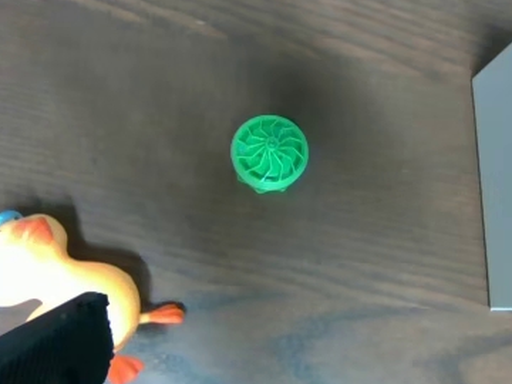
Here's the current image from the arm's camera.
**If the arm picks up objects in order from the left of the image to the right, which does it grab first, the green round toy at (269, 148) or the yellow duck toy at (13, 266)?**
the yellow duck toy

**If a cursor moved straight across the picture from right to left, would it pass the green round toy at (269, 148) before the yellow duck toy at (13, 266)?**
yes

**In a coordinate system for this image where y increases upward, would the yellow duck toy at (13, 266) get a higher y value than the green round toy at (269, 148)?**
no

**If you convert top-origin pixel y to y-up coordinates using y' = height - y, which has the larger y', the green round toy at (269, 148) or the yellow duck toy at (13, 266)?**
the green round toy

